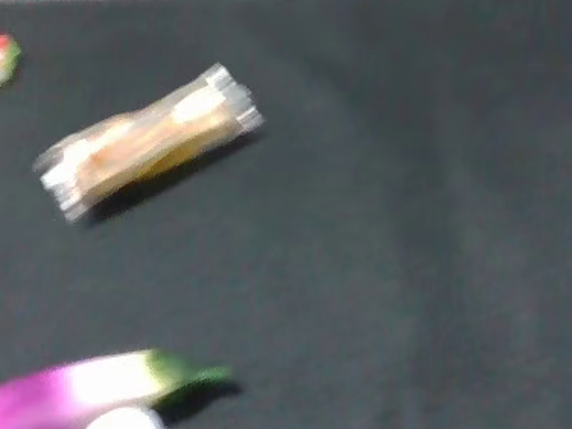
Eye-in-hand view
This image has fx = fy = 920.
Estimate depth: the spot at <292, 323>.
50.4 centimeters
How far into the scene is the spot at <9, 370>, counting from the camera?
49.3 centimeters
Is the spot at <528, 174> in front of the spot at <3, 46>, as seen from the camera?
yes
